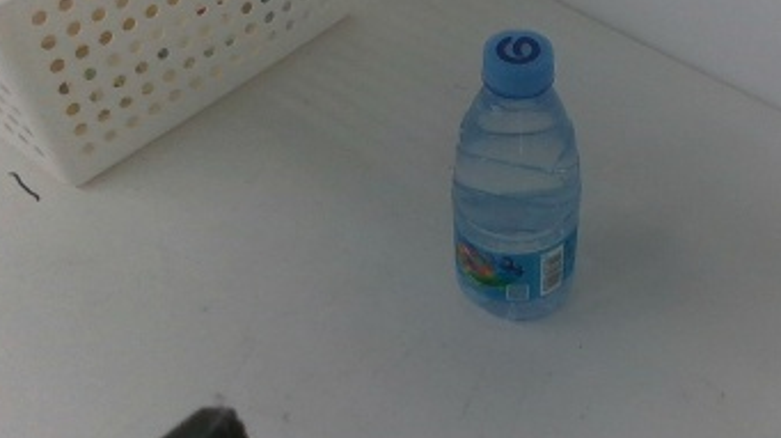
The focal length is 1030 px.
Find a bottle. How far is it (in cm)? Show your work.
Location: (518, 166)
Edge pixels: (454, 174), (578, 174)
Size in pixels = 578 - 454 = 124 px
Real size ≈ 5.9 cm
Distance from the camera = focal length × real size / size in pixels = 1030 × 5.9 / 124 = 49.0 cm
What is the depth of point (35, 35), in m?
0.527
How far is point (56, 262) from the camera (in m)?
0.589
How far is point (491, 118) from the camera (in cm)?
46.4
